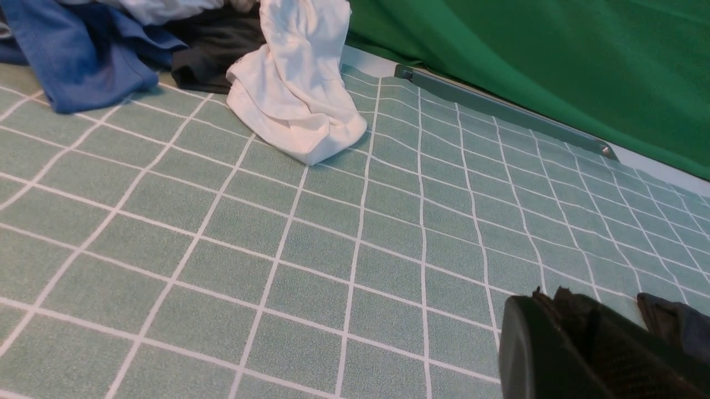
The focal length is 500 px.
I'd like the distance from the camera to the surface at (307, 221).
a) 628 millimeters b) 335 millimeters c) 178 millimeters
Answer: b
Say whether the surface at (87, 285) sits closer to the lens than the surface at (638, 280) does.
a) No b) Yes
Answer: b
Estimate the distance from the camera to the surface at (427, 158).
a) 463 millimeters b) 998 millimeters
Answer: a
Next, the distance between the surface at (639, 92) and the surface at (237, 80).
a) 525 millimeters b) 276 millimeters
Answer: a
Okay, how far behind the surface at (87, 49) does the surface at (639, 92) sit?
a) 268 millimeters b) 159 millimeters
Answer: a
